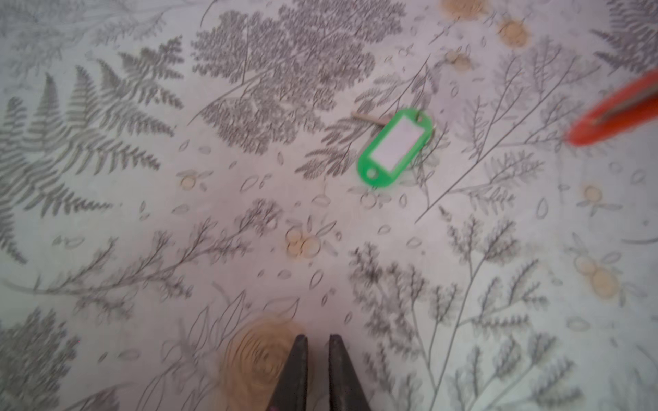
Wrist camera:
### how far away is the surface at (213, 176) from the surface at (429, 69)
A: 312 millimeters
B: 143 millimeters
B: 143 millimeters

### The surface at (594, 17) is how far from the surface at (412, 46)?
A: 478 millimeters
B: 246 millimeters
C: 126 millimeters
C: 126 millimeters

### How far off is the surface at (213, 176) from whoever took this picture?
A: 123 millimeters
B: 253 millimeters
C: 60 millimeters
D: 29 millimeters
A: 123 millimeters

